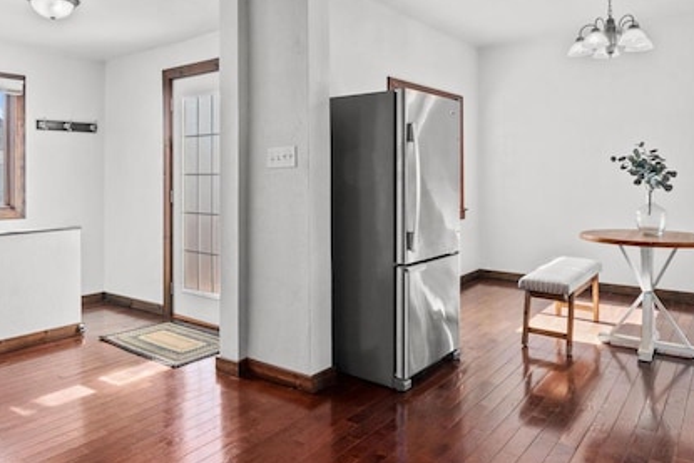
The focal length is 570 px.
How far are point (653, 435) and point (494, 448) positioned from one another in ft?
2.60

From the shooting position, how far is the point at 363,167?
11.2 ft

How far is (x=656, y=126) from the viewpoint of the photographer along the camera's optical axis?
575cm

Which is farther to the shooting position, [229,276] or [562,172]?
[562,172]

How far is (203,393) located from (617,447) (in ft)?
6.89

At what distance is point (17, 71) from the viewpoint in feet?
15.8

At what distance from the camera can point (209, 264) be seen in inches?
189

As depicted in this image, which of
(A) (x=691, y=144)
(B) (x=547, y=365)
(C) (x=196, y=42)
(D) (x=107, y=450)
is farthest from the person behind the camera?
(A) (x=691, y=144)

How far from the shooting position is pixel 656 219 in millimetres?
5379

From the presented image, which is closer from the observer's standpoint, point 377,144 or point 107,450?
point 107,450

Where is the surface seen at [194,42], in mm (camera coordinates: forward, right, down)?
(4724, -1319, -1635)

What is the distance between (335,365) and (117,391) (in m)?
1.31

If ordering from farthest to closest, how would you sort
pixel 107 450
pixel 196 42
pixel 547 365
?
pixel 196 42 → pixel 547 365 → pixel 107 450

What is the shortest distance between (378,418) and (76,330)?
268cm

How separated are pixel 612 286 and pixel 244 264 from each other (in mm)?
4177

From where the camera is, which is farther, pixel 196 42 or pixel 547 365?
pixel 196 42

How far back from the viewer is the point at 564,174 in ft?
20.6

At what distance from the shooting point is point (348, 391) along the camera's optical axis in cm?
336

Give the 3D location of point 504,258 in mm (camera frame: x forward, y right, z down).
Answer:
(6701, 1760, 291)

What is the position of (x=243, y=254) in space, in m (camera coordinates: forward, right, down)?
(3.54, -0.66, 0.14)

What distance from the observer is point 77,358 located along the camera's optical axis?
3849mm

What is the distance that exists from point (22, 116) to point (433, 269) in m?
3.93

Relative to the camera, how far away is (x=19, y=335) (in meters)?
3.98
